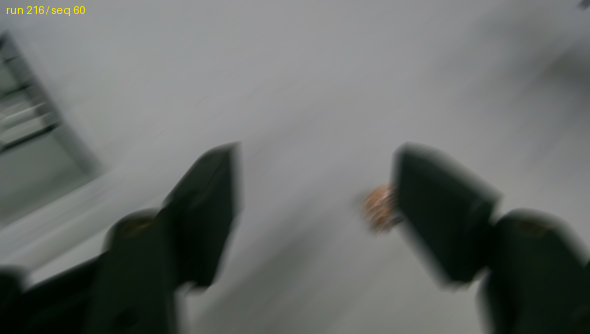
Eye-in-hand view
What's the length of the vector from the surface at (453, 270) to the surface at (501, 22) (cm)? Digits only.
26.8

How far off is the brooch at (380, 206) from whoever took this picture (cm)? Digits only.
14.6

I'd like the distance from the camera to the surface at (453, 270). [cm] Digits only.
7.9

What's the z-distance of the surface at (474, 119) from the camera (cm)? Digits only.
19.3

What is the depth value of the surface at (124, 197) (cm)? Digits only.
13.5

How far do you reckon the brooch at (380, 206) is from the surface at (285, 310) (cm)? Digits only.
6.4

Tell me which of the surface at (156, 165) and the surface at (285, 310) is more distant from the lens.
surface at (156, 165)

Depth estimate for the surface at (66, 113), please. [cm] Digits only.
14.9

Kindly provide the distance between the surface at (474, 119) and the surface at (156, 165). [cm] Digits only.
19.1

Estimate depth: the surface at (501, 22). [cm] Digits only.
25.5

